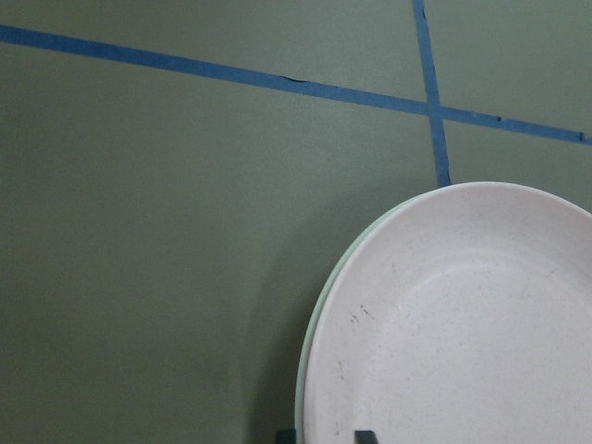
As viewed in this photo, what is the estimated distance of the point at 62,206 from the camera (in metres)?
0.20

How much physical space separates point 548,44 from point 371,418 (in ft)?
1.04

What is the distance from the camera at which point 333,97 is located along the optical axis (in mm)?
260

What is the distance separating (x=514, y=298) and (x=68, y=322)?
22.1cm

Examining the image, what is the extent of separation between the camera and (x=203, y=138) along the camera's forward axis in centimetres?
22.6

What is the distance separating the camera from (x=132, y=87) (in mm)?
223

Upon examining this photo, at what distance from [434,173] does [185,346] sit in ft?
0.57

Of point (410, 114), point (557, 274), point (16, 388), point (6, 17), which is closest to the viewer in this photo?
point (16, 388)

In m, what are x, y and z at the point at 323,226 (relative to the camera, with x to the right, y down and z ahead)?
(0.014, 0.001, 0.231)

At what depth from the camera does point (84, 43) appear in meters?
0.22

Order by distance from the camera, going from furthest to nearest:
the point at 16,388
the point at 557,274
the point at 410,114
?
the point at 410,114, the point at 557,274, the point at 16,388

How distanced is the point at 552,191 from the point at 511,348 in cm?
12.4

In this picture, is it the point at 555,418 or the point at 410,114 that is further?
the point at 410,114

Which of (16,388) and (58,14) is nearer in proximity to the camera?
(16,388)

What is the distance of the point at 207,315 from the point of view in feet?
0.65

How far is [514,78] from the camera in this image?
31.4 cm

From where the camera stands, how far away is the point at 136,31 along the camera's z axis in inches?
9.21

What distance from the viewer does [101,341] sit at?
0.599 ft

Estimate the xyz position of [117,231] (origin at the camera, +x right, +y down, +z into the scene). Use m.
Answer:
(-0.082, 0.003, 0.199)

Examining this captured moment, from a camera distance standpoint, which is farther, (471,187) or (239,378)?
(471,187)

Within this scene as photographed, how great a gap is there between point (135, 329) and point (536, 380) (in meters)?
0.20

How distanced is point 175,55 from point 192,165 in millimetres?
66

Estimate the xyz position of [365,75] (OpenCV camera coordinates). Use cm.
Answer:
(4.4, -9.4, 27.2)
